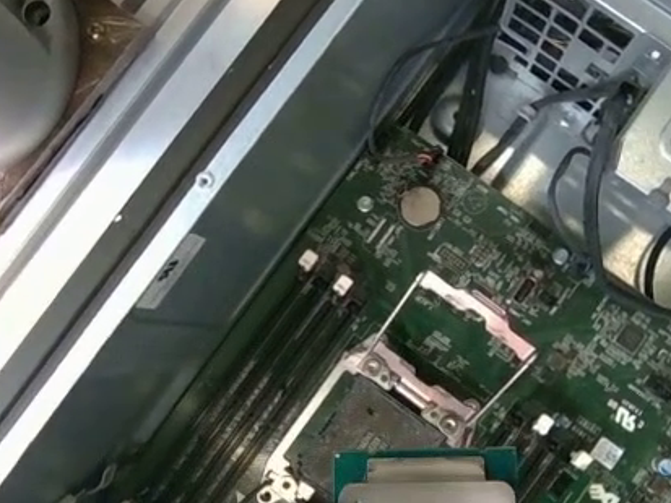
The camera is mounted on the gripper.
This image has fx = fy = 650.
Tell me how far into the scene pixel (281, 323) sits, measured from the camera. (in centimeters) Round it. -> 32 cm
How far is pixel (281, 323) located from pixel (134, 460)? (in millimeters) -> 99 mm
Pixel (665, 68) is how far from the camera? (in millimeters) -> 245 mm
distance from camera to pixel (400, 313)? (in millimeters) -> 318 mm
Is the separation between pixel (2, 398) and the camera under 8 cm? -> No
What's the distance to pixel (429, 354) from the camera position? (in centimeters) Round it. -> 31 cm
